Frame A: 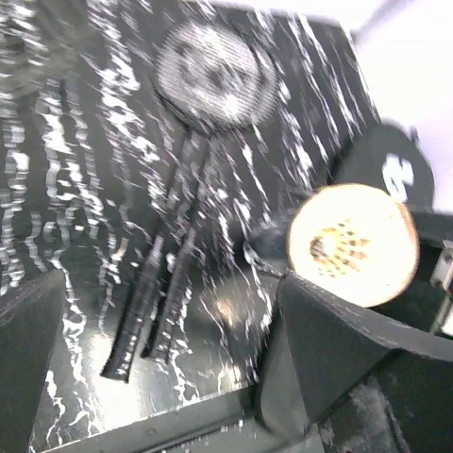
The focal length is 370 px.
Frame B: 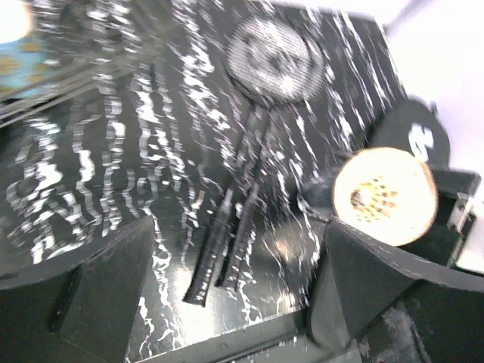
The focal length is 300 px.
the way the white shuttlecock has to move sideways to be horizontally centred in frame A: left.
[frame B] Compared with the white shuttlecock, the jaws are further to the left in the image.
